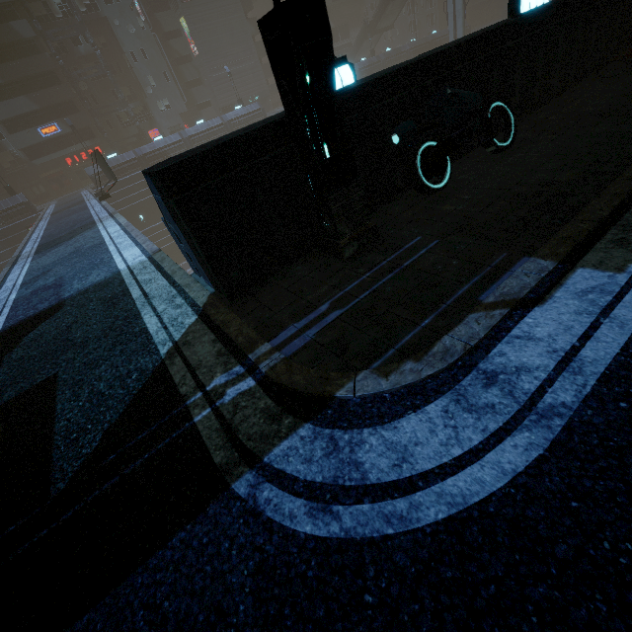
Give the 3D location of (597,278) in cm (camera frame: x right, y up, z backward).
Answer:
(275, 36, -308)

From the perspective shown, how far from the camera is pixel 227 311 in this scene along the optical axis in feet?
15.5

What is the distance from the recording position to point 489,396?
8.12 ft

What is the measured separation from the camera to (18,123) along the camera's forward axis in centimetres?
3756

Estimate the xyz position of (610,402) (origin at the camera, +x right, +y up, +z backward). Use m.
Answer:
(2.03, -0.60, -2.18)

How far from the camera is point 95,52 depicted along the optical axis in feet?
130

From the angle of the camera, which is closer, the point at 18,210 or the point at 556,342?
the point at 556,342

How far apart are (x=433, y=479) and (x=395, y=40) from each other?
95.6m

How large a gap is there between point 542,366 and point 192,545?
118 inches

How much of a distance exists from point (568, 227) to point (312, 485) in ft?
13.6

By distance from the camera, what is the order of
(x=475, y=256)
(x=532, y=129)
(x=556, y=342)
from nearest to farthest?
(x=556, y=342) < (x=475, y=256) < (x=532, y=129)

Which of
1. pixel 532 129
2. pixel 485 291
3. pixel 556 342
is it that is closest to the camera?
pixel 556 342

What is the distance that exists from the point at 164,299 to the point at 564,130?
28.0 ft

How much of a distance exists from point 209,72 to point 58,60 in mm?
18738

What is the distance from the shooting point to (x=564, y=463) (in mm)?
1982

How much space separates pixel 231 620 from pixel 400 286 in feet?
11.1

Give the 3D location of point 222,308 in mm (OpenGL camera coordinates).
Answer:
(-1423, 113, -4820)

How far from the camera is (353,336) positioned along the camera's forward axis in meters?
3.49

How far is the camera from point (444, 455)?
2230mm

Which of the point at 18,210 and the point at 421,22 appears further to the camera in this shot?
the point at 421,22

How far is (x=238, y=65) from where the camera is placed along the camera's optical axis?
4956 centimetres

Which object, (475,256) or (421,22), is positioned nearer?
(475,256)

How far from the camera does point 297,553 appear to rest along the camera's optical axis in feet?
6.68
